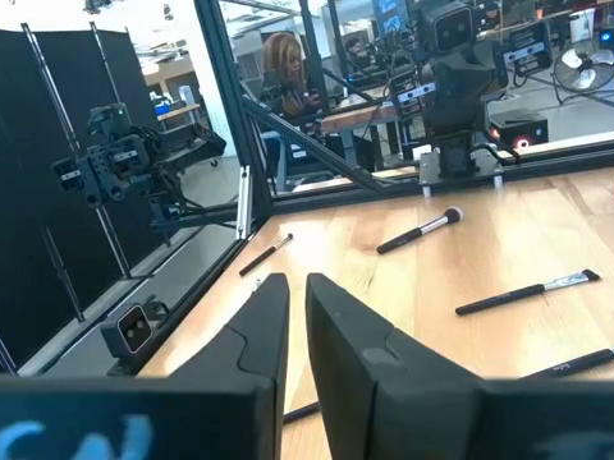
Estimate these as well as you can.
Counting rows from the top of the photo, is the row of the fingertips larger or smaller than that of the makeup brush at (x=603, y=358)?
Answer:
smaller
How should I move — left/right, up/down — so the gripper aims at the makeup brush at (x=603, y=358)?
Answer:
right 23.5 cm and down 13.4 cm
